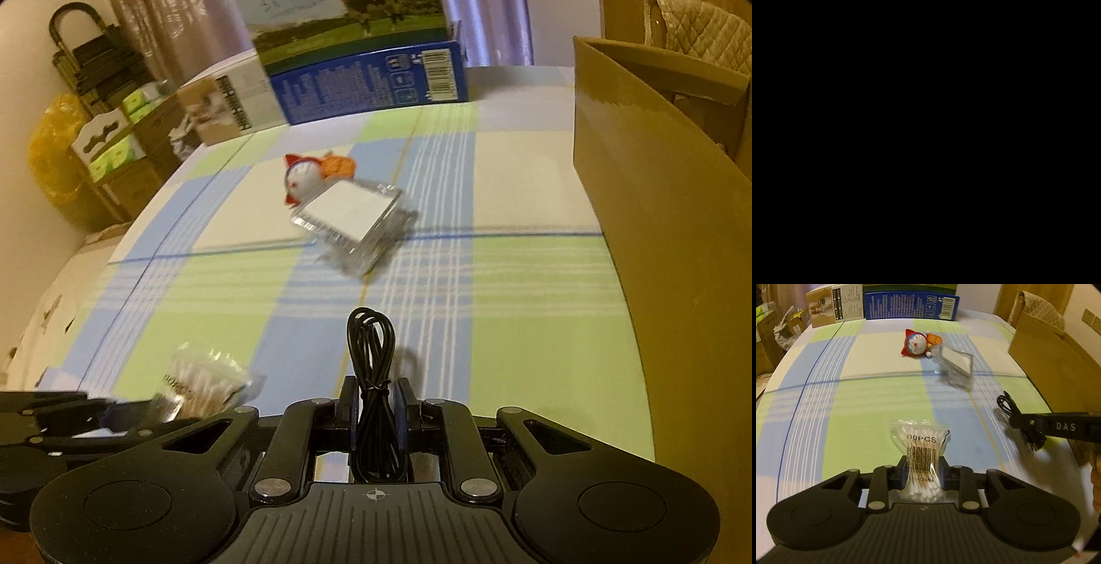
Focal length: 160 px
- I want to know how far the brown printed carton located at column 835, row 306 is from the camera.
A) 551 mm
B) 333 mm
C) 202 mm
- B
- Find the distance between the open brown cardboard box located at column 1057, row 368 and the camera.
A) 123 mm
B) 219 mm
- B
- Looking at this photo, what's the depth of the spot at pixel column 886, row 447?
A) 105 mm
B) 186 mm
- B
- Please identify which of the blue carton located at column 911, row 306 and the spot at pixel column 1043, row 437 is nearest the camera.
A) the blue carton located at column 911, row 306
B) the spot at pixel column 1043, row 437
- B
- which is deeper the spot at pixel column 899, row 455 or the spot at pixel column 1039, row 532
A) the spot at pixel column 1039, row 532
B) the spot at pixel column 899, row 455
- B
